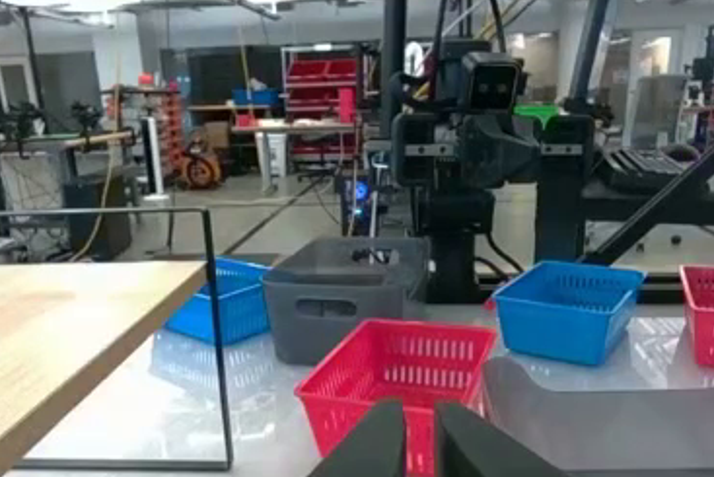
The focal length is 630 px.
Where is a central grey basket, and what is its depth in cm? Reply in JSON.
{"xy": [349, 281], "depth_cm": 60.4}
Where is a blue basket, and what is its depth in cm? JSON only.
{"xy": [571, 322], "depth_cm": 58.5}
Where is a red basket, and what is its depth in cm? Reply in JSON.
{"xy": [409, 361], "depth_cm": 54.8}
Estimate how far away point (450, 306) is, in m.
0.744
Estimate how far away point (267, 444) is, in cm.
48.8
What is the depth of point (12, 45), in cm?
361.9
